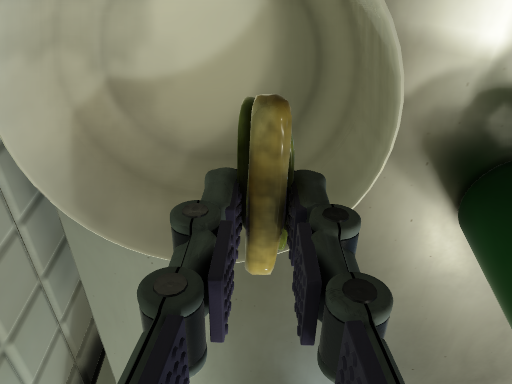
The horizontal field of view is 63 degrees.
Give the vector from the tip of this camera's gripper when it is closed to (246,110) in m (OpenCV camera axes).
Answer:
(-0.006, -0.035, -0.014)

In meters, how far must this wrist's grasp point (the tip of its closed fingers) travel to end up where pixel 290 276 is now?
0.202

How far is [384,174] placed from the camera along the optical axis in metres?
0.271

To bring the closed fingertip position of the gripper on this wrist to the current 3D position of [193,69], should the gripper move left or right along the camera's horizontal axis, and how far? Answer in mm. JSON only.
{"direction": "left", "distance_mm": 37}

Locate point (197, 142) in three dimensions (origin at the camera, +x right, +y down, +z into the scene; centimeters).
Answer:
(-3.6, -3.0, 25.5)

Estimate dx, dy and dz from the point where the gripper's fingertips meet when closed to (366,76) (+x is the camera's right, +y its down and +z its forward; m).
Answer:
(0.049, -0.064, 0.056)

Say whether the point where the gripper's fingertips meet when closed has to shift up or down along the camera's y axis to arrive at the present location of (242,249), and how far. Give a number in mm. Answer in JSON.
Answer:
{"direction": "down", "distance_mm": 21}

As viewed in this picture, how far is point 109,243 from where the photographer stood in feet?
1.029

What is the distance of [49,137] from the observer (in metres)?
0.205

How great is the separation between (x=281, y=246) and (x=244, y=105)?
6.0 cm

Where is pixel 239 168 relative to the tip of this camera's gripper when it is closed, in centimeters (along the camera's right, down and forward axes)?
(-0.8, -1.8, -0.3)

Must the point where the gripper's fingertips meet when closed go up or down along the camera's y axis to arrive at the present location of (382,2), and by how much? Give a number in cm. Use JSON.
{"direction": "up", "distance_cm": 7.5}

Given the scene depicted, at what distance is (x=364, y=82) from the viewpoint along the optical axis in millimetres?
199

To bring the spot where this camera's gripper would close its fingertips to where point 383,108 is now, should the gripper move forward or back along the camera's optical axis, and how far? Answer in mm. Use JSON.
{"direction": "forward", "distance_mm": 41}

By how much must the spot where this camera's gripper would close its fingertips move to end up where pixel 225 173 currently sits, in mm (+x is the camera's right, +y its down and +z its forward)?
(-13, -17, 4)

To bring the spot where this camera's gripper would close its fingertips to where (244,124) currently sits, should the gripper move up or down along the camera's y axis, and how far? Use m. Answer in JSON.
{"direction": "up", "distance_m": 0.031}

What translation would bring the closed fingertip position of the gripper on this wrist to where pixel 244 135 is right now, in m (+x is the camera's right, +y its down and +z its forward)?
(-0.006, -0.028, -0.010)

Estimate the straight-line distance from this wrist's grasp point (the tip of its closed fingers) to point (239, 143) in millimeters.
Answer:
28
